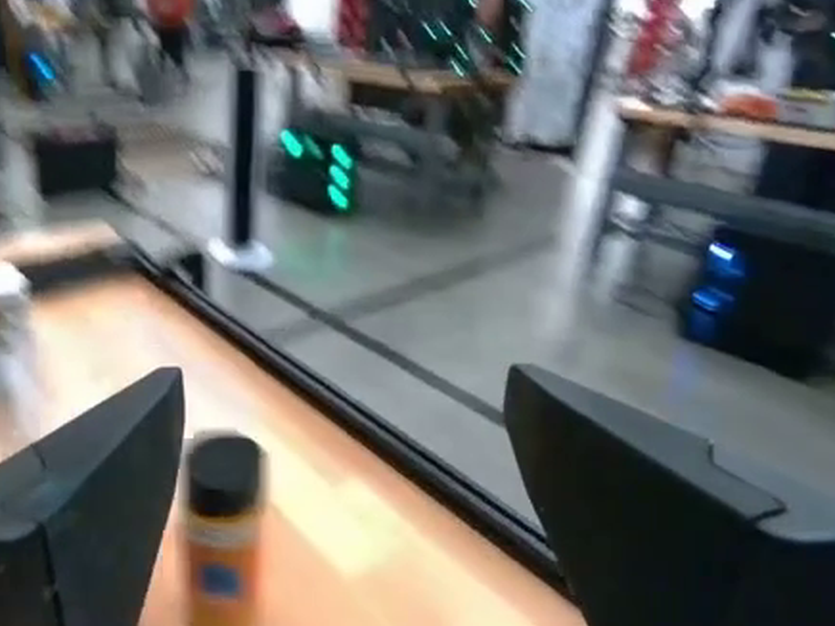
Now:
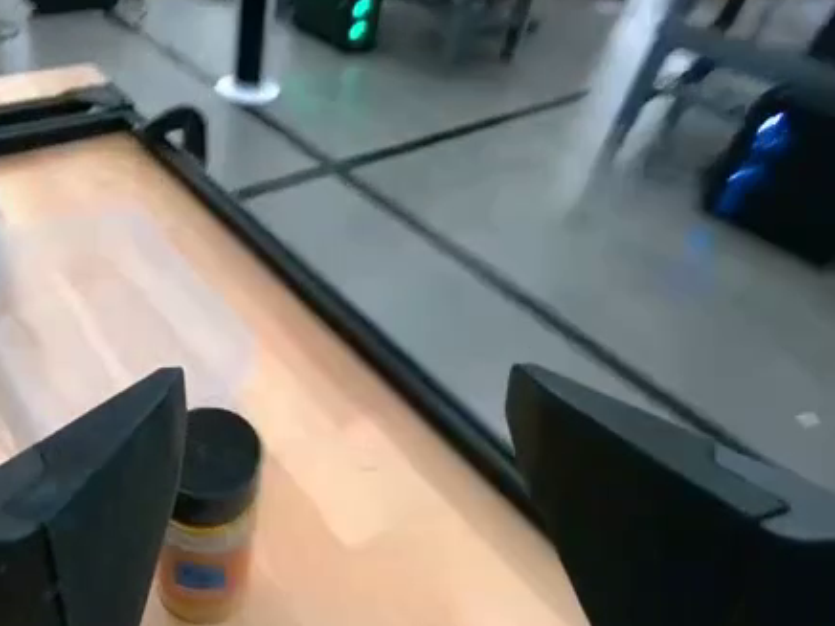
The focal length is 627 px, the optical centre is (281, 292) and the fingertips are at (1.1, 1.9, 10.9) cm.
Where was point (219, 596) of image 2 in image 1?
[236, 609]
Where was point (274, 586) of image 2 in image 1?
[285, 612]
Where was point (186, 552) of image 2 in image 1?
[206, 552]
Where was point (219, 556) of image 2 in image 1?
[231, 553]
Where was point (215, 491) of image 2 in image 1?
[222, 484]
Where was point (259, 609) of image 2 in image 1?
out of view
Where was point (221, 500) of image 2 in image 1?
[228, 493]
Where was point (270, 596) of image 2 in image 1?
[281, 620]
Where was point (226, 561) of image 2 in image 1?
[240, 566]
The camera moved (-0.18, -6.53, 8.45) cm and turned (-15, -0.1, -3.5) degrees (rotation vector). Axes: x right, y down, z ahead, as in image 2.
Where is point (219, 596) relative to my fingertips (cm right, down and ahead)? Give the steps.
Same point in image 1: (236, 609)
Lens distortion: small
With the camera's turn undone = (236, 609) rotated by (15, 0.1, 3.5) degrees = (228, 420)
Shift in y = 420 − 596 = -176 px
Pixels from centre = 420 − 292 = 128 px
Depth = (focal length × move down − pixels from centre × move ahead) / shift = (627 × (-6.53) − 128 × 8.45) / (-176) = (-4094.31 − 1081.6) / (-176) = -5175.91 / (-176) = 29.4 cm
Right of the camera = (x − centre x) × depth / focal length = (219 − 281) × 29.4 / 627 = -2.9 cm
Down from the camera = (y − centre y) × depth / focal length = (596 − 292) × 29.4 / 627 = 14.3 cm
From the fingertips = (right, down, depth) − fingertips = (-2.9, 14.3, 29.4) − (1.1, 1.9, 10.9) = (-4.0, 12.4, 18.5) cm
Would the fingertips close on that exact spot? no
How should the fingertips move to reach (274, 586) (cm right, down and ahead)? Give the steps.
Same point in image 1: (285, 612)
Lens distortion: small
With the camera's turn undone = (285, 612) rotated by (15, 0.1, 3.5) degrees = (273, 426)
Shift in y = 426 − 586 = -160 px
Pixels from centre = 426 − 292 = 134 px
Depth = (focal length × move down − pixels from centre × move ahead) / shift = (627 × (-6.53) − 134 × 8.45) / (-160) = (-4094.31 − 1132.3) / (-160) = -5226.61 / (-160) = 32.7 cm
Right of the camera = (x − centre x) × depth / focal length = (274 − 281) × 32.7 / 627 = -0.4 cm
Down from the camera = (y − centre y) × depth / focal length = (586 − 292) × 32.7 / 627 = 15.3 cm
From the fingertips = (right, down, depth) − fingertips = (-0.4, 15.3, 32.7) − (1.1, 1.9, 10.9) = (-1.5, 13.4, 21.8) cm
Would the fingertips close on that exact spot? no
